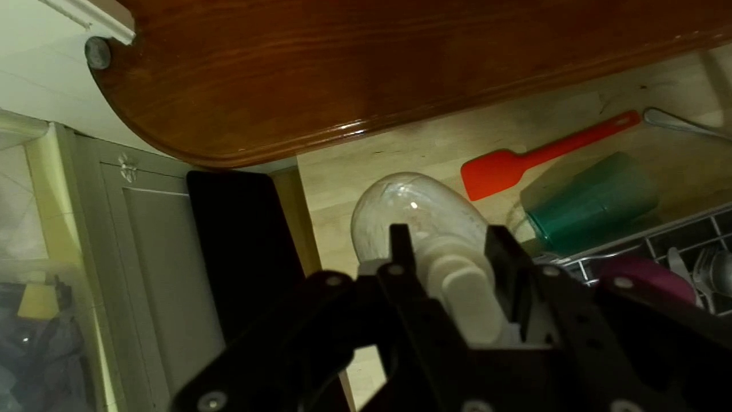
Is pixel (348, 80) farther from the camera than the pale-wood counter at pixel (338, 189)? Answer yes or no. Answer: No
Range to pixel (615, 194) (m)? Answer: Approximately 0.519 m.
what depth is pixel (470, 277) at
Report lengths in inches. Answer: About 5.8 in from the camera.
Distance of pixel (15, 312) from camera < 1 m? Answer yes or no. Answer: Yes
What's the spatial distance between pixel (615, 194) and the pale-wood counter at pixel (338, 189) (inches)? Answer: About 14.5 in.
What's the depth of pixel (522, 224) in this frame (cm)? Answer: Its depth is about 60.4 cm.
